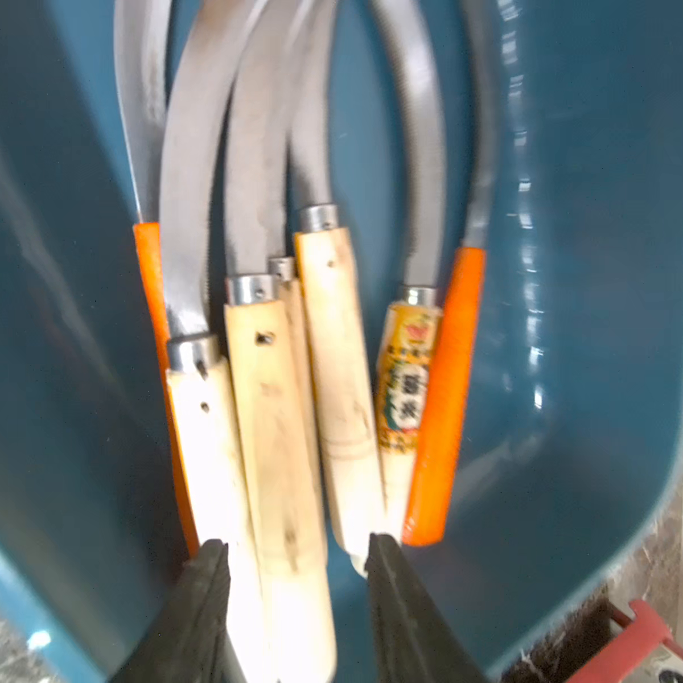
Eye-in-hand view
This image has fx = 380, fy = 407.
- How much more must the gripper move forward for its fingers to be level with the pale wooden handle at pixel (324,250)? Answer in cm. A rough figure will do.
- 7 centimetres
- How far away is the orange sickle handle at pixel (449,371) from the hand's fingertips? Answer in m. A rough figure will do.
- 0.12 metres
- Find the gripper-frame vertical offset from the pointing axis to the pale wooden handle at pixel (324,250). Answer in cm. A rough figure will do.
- up by 5 centimetres
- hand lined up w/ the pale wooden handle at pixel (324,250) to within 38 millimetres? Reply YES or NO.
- NO
